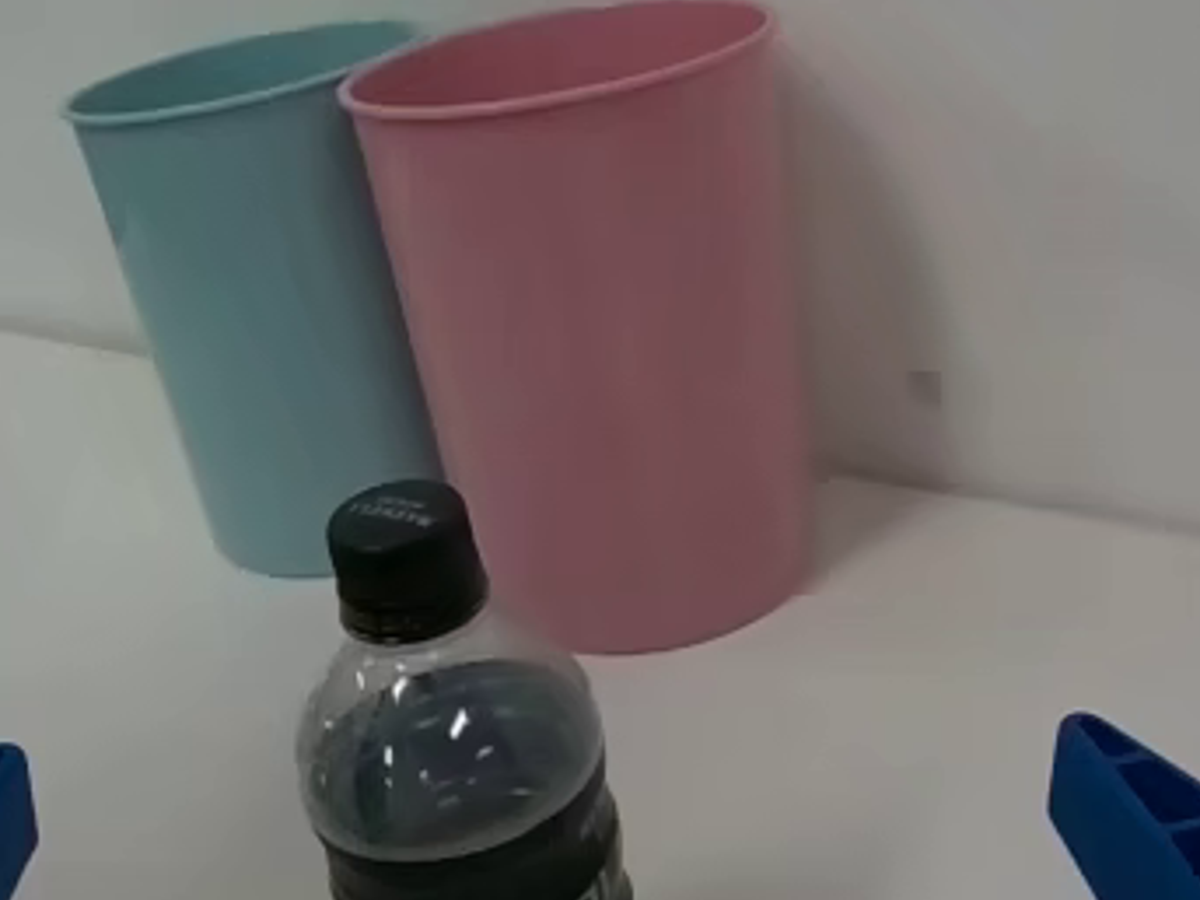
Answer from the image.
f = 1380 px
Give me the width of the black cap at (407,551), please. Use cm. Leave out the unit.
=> 3.0
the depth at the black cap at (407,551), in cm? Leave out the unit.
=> 27.8
